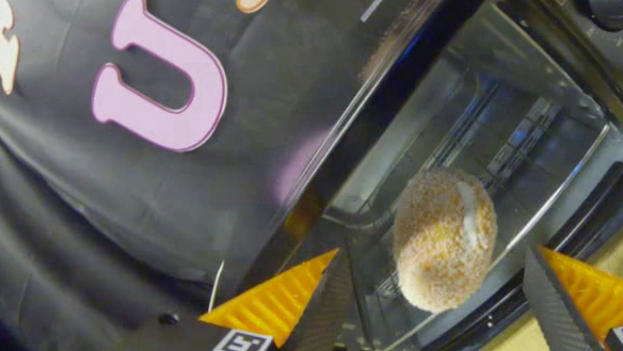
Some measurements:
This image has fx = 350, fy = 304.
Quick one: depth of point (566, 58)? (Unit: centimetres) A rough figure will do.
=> 11 centimetres
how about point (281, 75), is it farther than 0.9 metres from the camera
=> No
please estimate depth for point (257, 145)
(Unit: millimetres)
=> 694 millimetres
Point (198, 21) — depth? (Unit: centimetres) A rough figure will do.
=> 55 centimetres
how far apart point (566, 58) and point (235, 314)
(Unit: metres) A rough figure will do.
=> 0.18 metres
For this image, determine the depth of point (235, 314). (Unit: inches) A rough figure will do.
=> 4 inches
